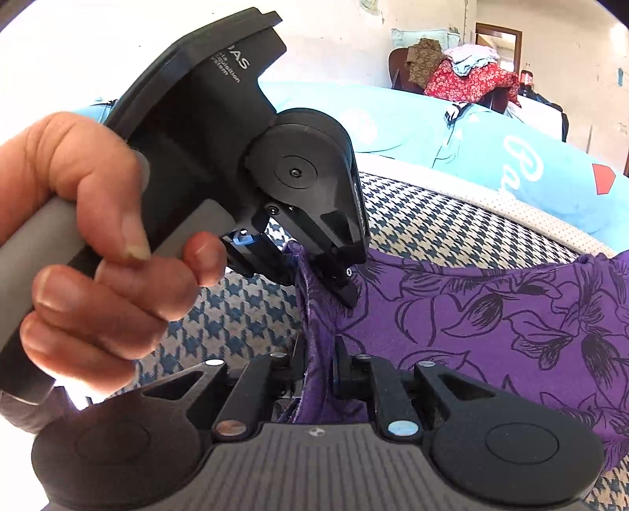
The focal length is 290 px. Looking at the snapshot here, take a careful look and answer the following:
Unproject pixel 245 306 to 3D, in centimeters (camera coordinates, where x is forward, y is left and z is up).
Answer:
(23.5, 5.7, -2.7)

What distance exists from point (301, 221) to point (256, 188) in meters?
0.03

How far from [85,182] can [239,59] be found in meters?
0.08

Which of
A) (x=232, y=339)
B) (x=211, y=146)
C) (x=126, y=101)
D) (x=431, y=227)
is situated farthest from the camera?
(x=431, y=227)

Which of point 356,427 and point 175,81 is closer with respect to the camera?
point 356,427

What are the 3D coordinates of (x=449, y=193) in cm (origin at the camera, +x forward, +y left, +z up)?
(46.5, -23.4, 13.9)

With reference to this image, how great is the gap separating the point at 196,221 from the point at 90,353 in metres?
0.07

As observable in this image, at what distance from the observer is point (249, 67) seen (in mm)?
100

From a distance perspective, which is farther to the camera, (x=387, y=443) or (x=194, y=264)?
(x=194, y=264)

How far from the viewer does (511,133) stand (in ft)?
1.31

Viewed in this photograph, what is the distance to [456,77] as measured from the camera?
1115 mm

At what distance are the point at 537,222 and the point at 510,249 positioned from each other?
13.4 cm

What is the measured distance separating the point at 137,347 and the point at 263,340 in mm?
128

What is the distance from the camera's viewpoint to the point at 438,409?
65 mm

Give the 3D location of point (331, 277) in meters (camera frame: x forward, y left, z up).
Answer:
(0.189, -0.010, -0.003)

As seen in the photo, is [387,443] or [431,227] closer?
[387,443]

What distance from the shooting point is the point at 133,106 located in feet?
0.25

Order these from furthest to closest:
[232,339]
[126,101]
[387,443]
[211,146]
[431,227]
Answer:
[431,227], [232,339], [211,146], [126,101], [387,443]

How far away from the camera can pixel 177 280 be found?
0.10 metres

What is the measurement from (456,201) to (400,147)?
15.3 cm

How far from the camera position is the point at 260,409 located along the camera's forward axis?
0.215ft

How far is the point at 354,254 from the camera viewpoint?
17.1cm

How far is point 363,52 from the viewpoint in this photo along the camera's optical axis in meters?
1.27
